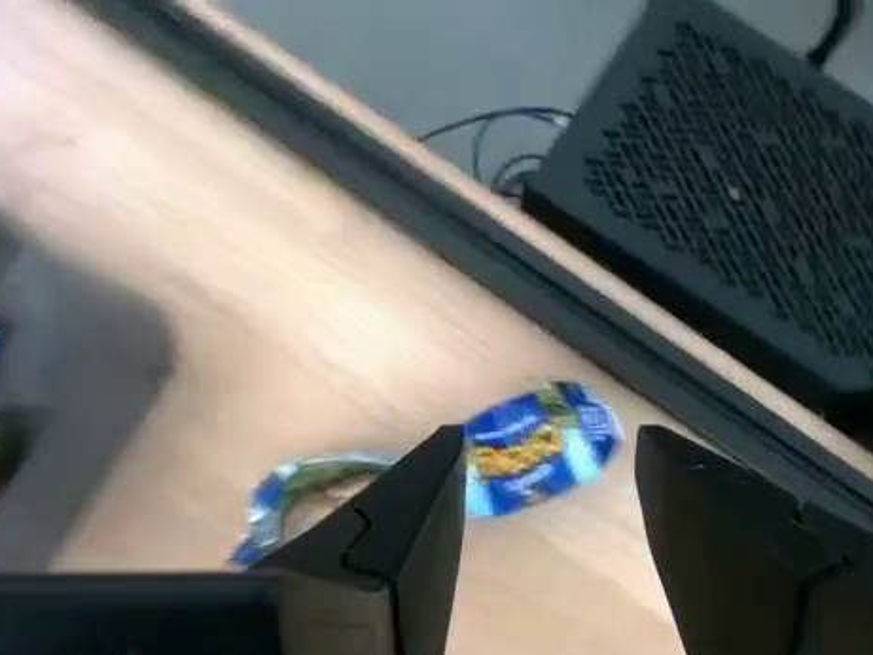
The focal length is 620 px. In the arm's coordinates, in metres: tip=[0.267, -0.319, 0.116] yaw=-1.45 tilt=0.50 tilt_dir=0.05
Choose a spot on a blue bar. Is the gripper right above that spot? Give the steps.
Blue bar: at (536, 442)
Where the gripper would land: (515, 441)
Offset right in the picture ≈ 0.007 m
Offset up in the picture ≈ 0.000 m
Picture right, in the arm's axes = (cos(yaw), sin(yaw)) = (cos(-1.45), sin(-1.45)) = (0.121, -0.993)
Picture up, in the arm's axes = (-sin(yaw), cos(yaw)) = (0.993, 0.121)
Move = offset right * picture right + offset up * picture up = 0.007 * (0.121, -0.993) + 0.000 * (0.993, 0.121) = (0.001, -0.007) m
New position = tip + move = (0.267, -0.319) + (0.001, -0.007) = (0.268, -0.326) m
Length of the move = sqrt(0.001^2 + (-0.007)^2) = 0.007 m
Lined up (within 0.02 m)? 0.007 < 0.02, so yes
